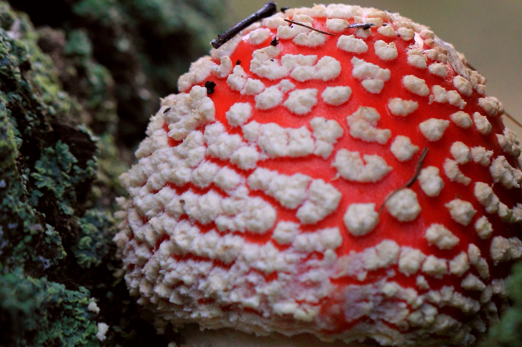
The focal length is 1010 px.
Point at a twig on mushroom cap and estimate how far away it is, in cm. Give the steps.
Position in the image: (243, 25)
Edges: (212, 45), (275, 3)
Span in the image = sqrt((275 - 212)^2 + (45 - 3)^2) = 76 px
True span: about 1.2 cm
Distance from the camera = focal length * true span / span in the image = 1010 * 1.2 / 76 = 15.9 cm
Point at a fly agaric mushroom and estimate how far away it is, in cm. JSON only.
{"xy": [315, 272], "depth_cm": 13.4}
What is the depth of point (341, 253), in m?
0.14
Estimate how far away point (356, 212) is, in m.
0.13
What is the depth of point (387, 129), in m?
0.14
